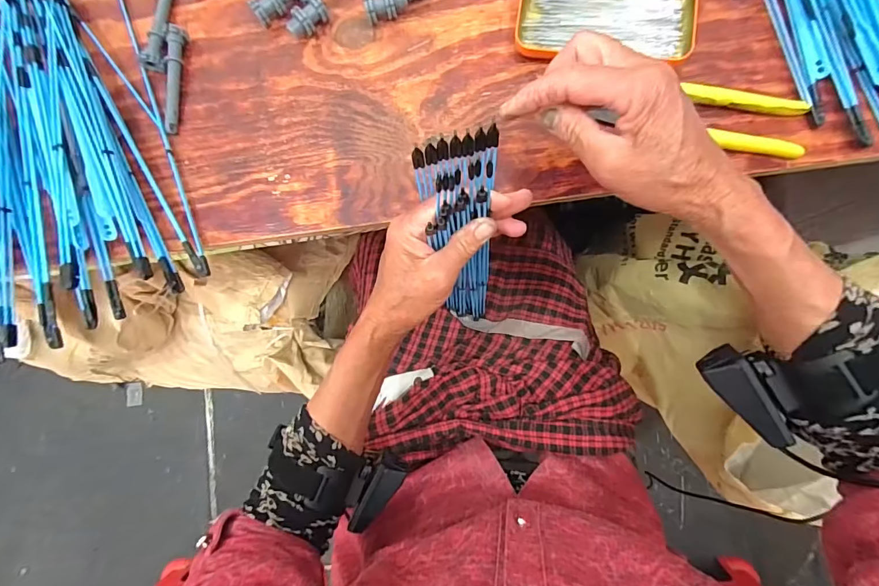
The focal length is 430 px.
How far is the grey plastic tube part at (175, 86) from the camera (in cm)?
39.5
